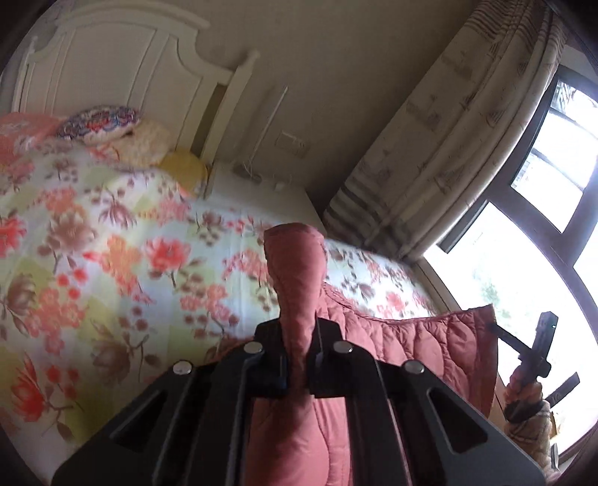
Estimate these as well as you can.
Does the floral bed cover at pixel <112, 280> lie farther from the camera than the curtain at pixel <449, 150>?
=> no
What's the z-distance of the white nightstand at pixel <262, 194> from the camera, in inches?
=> around 39.4 in
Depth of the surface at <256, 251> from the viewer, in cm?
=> around 44.3 cm
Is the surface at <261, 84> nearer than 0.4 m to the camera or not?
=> no
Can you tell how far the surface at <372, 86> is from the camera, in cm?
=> around 96.5 cm
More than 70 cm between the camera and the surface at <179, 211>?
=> no
